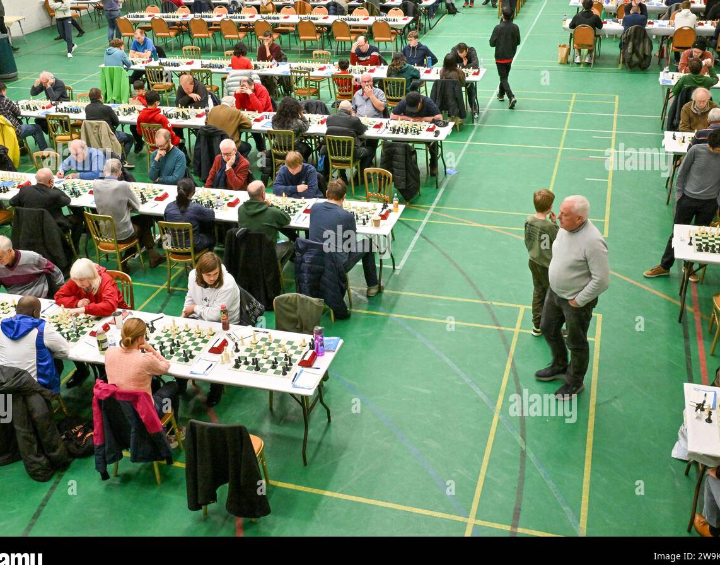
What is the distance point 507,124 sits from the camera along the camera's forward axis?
14.3 m

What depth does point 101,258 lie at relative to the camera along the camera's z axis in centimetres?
1046

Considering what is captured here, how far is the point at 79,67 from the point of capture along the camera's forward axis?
19259 mm

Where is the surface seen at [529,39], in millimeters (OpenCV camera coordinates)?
(4564, -6553, 19626)

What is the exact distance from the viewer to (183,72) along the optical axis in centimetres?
1527

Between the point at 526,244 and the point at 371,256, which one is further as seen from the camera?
the point at 371,256

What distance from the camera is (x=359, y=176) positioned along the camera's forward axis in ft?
40.0

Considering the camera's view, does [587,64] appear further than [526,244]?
Yes

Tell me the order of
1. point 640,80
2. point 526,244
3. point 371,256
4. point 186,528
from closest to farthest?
1. point 186,528
2. point 526,244
3. point 371,256
4. point 640,80

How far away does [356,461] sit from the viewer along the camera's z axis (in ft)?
22.3

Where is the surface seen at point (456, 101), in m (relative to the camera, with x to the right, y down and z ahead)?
(1.80, -3.38, 13.58)

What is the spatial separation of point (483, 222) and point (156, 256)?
4742 millimetres

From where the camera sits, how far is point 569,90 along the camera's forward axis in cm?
1590

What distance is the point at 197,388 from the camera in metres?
7.78

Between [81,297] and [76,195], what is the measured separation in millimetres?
3031

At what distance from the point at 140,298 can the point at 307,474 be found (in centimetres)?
397

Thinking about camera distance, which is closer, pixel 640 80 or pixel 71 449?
pixel 71 449

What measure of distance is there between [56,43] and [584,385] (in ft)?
65.9

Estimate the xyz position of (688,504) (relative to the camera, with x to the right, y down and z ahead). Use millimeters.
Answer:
(2761, 1866, 6178)

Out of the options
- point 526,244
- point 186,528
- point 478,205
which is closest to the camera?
point 186,528

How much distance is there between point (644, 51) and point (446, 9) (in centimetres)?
847

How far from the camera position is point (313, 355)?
266 inches

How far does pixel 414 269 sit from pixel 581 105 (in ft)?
24.0
